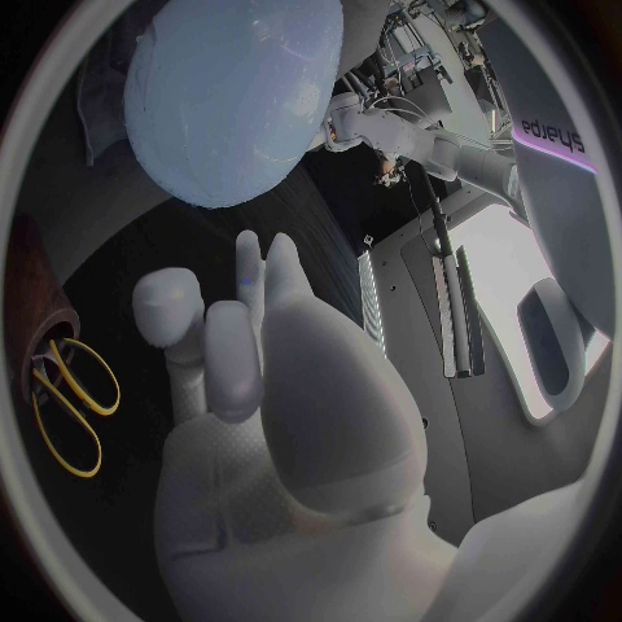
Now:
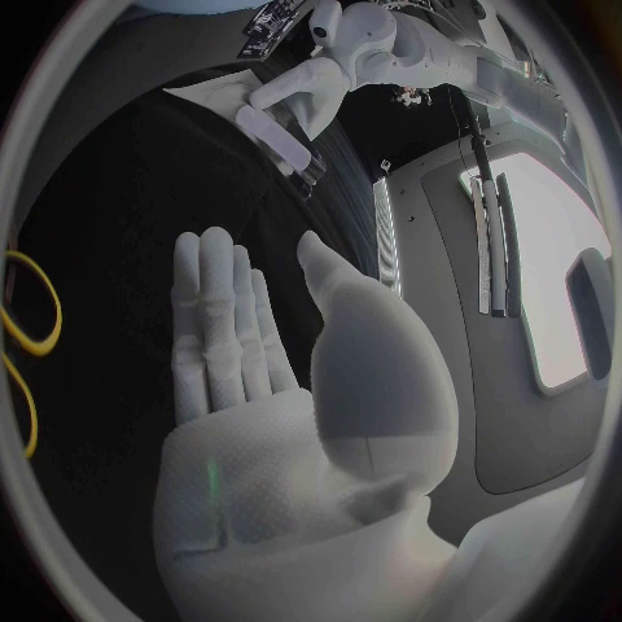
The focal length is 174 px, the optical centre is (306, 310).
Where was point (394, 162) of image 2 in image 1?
[376, 236]
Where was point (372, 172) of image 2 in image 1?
[357, 247]
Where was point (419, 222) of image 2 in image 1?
[400, 291]
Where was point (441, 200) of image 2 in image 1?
[419, 267]
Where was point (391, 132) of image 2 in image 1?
[373, 209]
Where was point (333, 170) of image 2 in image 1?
[319, 249]
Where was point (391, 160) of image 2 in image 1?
[374, 234]
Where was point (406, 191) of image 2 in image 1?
[387, 262]
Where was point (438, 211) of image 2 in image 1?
[417, 279]
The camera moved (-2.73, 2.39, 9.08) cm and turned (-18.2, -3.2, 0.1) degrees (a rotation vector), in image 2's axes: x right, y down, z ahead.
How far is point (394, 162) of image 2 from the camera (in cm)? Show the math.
In image 1: (376, 236)
Lens distortion: too large to triangulate
Depth by eye ~ 228.5 cm
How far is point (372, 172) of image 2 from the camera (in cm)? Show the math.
In image 1: (357, 247)
Lens distortion: too large to triangulate
Depth by eye ~ 253.8 cm
